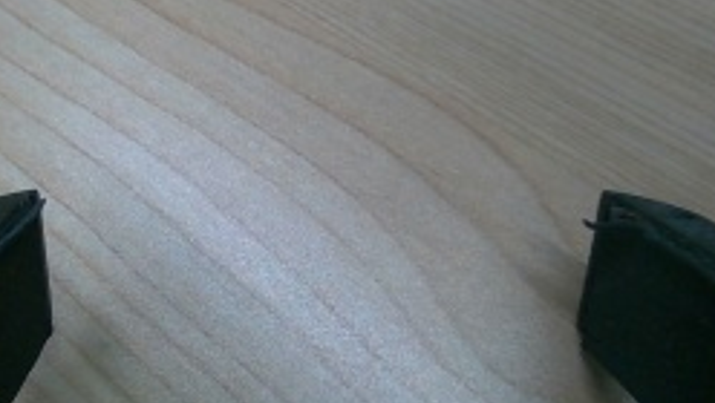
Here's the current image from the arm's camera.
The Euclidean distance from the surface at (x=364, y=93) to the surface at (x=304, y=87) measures 0.5 inches.
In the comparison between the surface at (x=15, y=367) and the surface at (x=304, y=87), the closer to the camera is the surface at (x=15, y=367).
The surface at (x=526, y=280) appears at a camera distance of 4.4 inches.
